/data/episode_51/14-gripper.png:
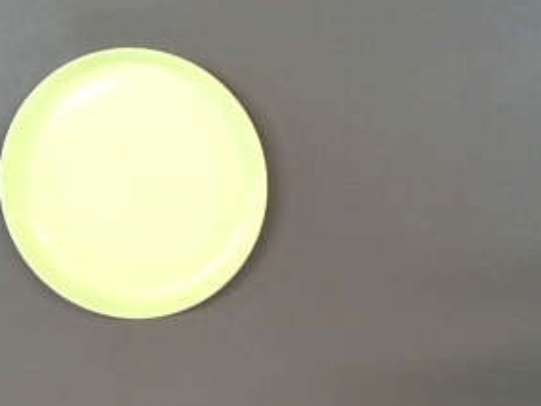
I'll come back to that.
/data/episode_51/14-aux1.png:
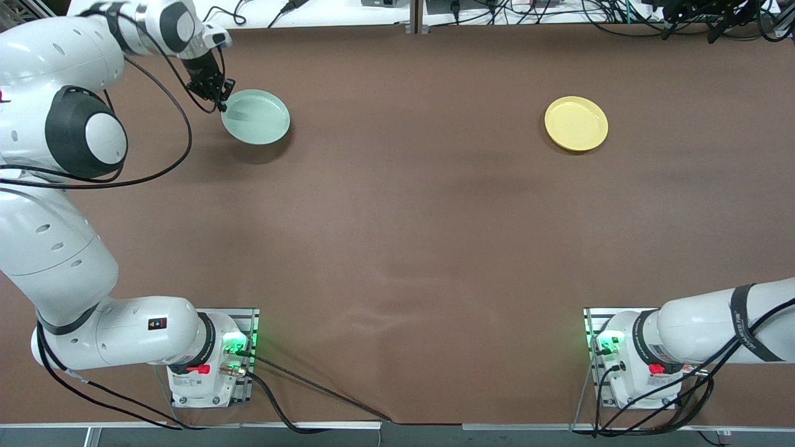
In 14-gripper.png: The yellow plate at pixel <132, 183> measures nineteen centimetres across.
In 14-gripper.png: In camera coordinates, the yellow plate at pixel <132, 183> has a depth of fifty-two centimetres.
